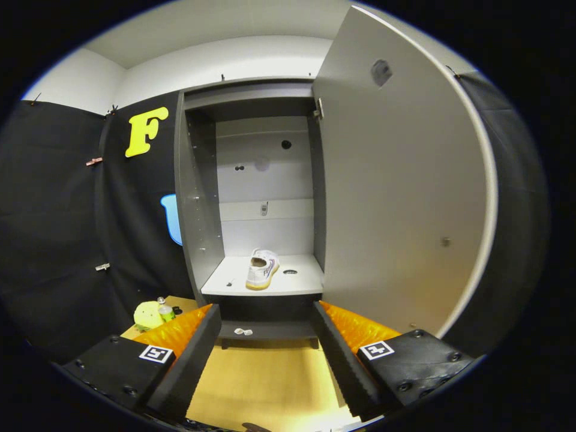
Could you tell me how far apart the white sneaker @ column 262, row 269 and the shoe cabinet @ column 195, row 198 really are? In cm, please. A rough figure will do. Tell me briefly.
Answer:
Just about 27 cm.
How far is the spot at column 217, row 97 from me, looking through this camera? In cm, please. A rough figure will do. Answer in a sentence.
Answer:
It's roughly 40 cm from the lens.
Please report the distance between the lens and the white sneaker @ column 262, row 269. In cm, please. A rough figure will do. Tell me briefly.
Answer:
About 48 cm from the camera.
